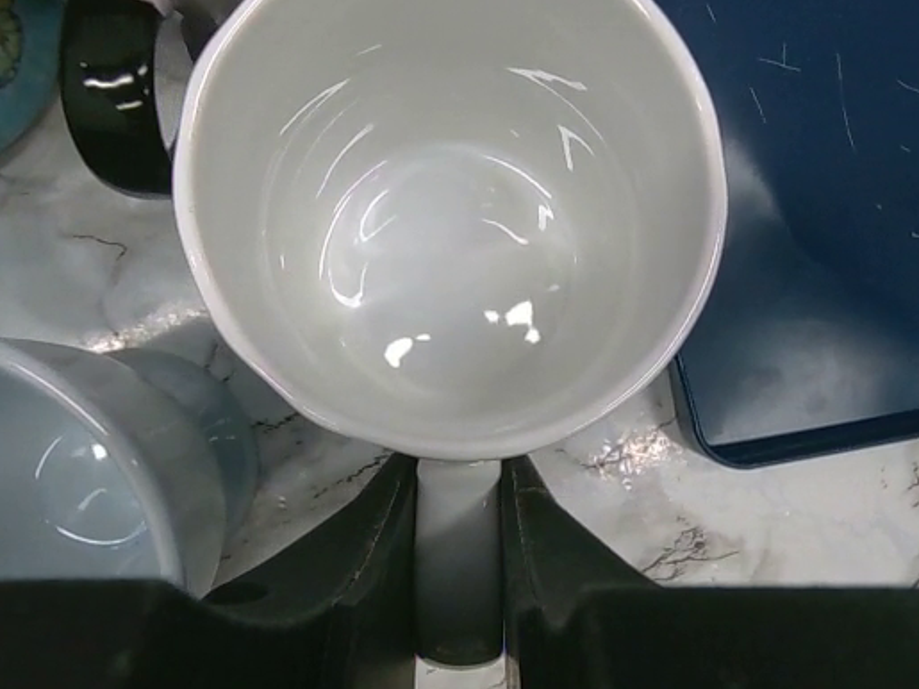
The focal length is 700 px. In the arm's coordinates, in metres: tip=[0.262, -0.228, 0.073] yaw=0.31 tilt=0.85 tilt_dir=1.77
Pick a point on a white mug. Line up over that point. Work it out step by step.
White mug: pixel (450, 184)
Spot straight below the gripper: (463, 464)
Gap right in the image ~ -0.003 m
Gap up in the image ~ 0.056 m
Image right, in the arm's axes = (cos(yaw), sin(yaw)) = (cos(0.31), sin(0.31)) = (0.952, 0.305)
Image up, in the arm's axes = (-sin(yaw), cos(yaw)) = (-0.305, 0.952)
Move = gap right * image right + gap up * image up = -0.003 * (0.952, 0.305) + 0.056 * (-0.305, 0.952) = (-0.020, 0.052) m
Goal = tip + move = (0.262, -0.228) + (-0.020, 0.052) = (0.242, -0.176) m
Length of the move = sqrt((-0.020)**2 + 0.052**2) = 0.056 m
Lined up before moving (within 0.02 m)? 0.056 >= 0.02, so no
